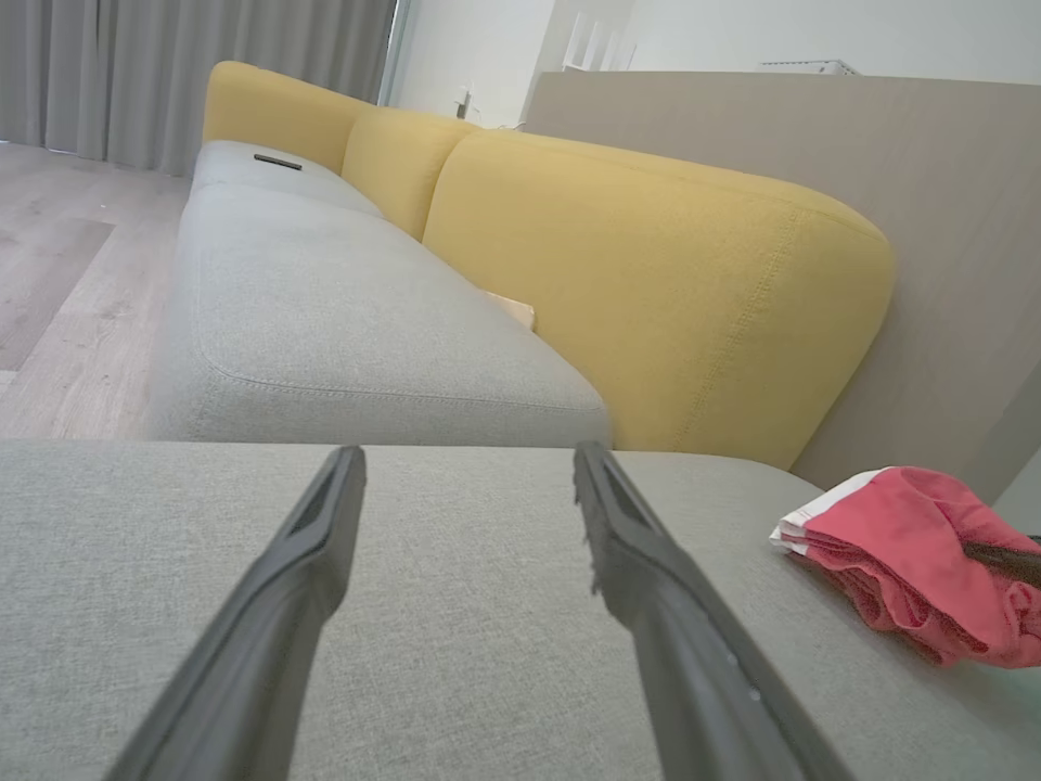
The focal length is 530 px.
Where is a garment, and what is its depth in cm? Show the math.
Pixel: (900, 542)
Edges: (893, 633), (989, 508)
Span in the image = √((989 − 893)² + (633 − 508)²) = 158 px
Physical span ≈ 9.8 cm
Distance from the camera = focal length × physical span / span in the image = 530 × 9.8 / 158 = 32.9 cm
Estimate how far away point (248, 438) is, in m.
0.506
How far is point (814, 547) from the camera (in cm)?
36.9
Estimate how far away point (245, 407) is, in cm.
50.5
